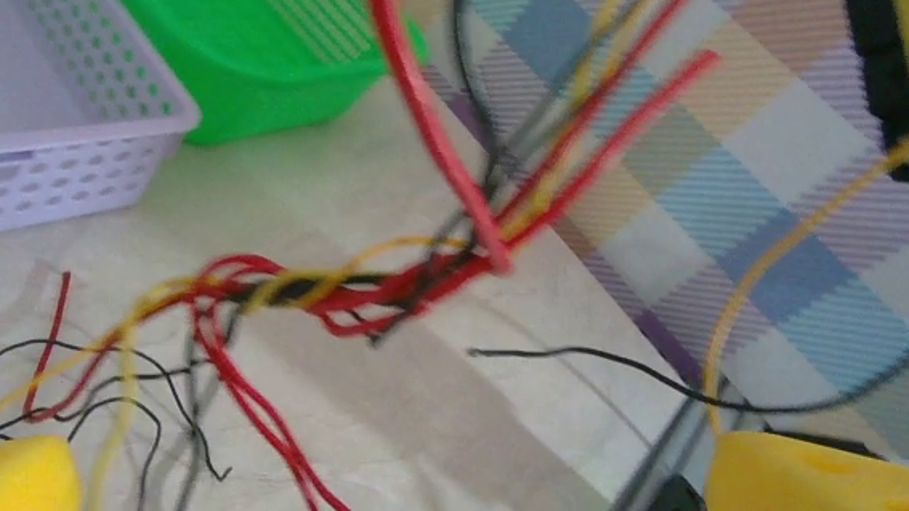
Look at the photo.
The white perforated plastic basket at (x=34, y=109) lies roughly 38.0 cm from the fingertips.
